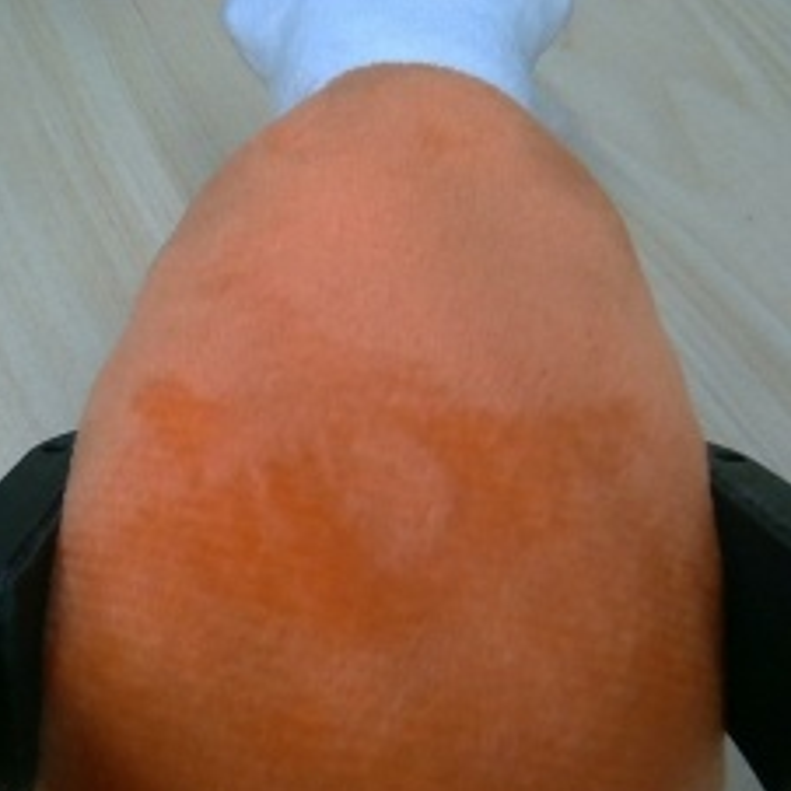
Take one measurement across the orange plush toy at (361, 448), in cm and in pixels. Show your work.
Physical size ≈ 6.3 cm
Edge pixels: (78, 448), (701, 448)
Size in the image = 701 − 78 = 623 px
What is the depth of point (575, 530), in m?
0.065
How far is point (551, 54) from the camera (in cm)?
16.0
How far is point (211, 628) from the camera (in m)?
0.061
